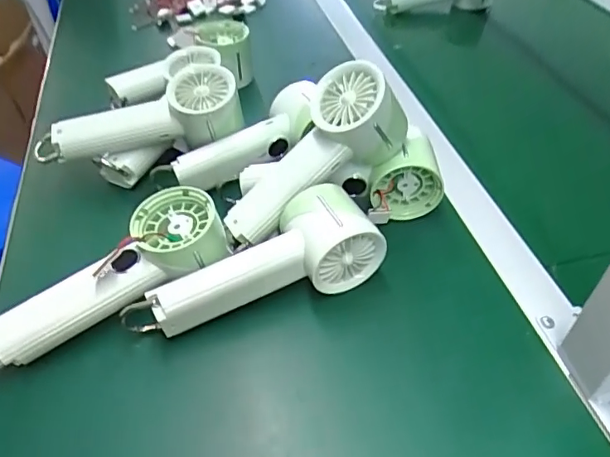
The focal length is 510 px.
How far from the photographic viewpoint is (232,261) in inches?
14.77

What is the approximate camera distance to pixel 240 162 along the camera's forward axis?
0.468 metres

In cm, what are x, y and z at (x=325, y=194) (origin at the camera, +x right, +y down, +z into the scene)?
(1.5, -2.5, 38.9)

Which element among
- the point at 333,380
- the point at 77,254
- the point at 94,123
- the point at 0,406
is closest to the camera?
the point at 0,406

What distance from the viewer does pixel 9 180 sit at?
912 mm

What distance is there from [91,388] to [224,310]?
11.1 cm

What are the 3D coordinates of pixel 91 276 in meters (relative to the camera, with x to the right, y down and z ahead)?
(-0.149, 0.033, 0.362)

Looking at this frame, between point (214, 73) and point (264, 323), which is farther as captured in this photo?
point (214, 73)

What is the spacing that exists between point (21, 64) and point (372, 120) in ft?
3.690

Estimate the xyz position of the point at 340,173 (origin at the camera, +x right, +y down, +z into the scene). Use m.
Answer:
(0.030, -0.046, 0.430)

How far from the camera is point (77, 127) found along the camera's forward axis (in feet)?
1.569

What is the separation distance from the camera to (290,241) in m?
0.376

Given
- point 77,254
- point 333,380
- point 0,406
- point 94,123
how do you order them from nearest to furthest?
point 0,406 < point 333,380 < point 94,123 < point 77,254

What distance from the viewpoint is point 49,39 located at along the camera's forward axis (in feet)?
3.281

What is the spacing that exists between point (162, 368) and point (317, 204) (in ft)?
0.550

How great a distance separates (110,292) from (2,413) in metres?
0.108

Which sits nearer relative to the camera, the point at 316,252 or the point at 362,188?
the point at 316,252

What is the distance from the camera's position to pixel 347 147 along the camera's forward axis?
40.2cm

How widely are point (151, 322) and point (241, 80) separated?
35.4cm

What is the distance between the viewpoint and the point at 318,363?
418 millimetres

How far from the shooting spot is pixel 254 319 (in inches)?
15.41

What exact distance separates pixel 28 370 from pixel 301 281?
7.93 inches

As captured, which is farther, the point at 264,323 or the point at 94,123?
the point at 94,123
